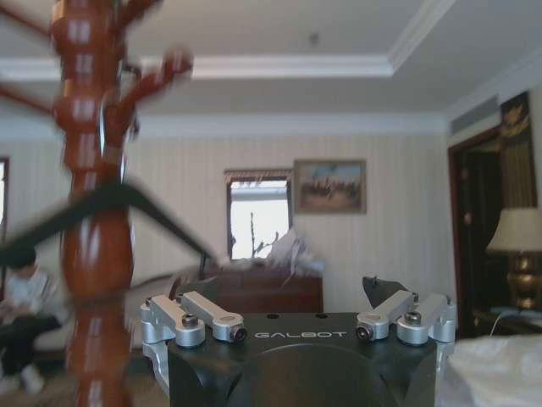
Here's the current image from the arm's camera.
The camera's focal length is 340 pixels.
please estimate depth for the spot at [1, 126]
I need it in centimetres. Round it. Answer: Looks like 362 cm.
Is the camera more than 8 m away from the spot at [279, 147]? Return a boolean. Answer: false
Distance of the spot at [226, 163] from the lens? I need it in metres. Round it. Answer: Maybe 3.69 m.
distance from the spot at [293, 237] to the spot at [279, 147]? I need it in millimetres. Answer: Close to 1077 mm.
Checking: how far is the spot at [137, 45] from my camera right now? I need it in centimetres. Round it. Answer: Somewhere near 246 cm.
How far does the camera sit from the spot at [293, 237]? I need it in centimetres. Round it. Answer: It's 328 cm away.
